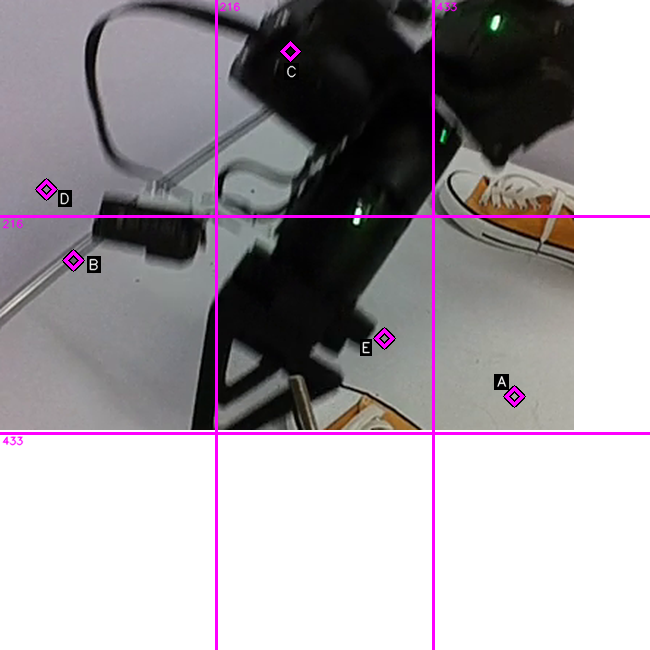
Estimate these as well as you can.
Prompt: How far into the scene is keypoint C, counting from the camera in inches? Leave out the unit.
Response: 7.6

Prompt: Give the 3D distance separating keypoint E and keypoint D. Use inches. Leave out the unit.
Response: 18.1

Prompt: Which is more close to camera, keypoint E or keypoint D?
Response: keypoint E

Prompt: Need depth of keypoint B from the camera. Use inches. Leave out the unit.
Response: 24.3

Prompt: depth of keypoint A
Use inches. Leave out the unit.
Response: 16.3

